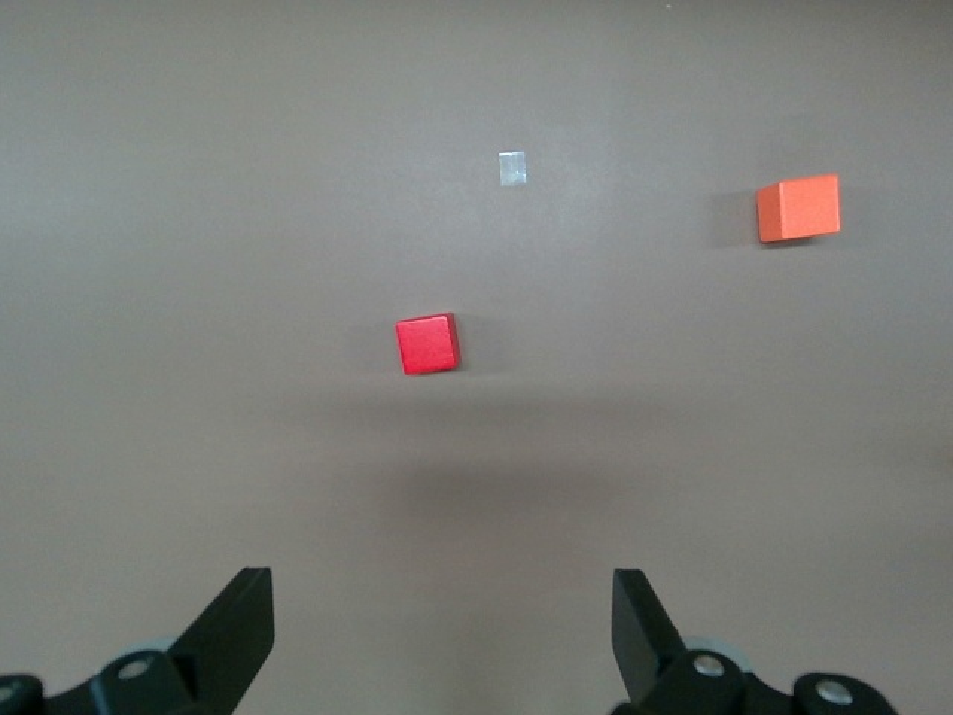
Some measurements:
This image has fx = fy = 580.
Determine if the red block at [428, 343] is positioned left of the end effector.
Yep.
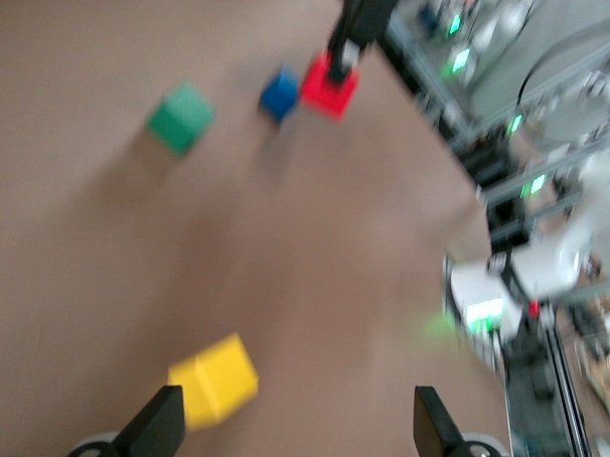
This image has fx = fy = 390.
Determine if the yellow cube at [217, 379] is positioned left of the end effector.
Yep.
